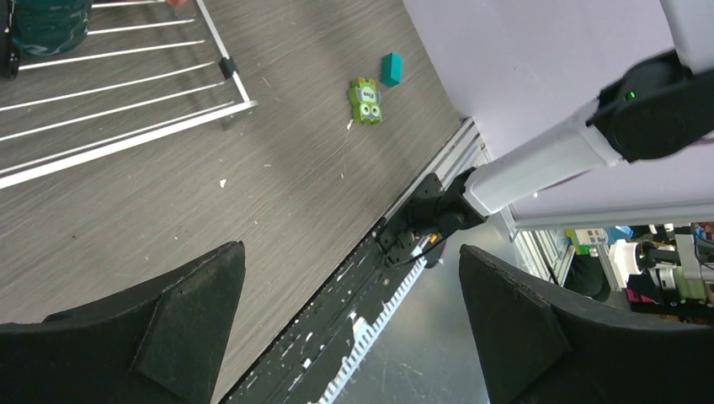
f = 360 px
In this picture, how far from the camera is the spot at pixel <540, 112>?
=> Approximately 72.7 cm
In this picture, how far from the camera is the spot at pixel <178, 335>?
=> Approximately 9.4 cm
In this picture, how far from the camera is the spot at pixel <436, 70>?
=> Approximately 76.7 cm
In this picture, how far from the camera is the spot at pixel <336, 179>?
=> Approximately 55.1 cm
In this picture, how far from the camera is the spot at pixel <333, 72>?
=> Approximately 57.0 cm
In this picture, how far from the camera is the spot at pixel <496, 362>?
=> Approximately 10.8 cm
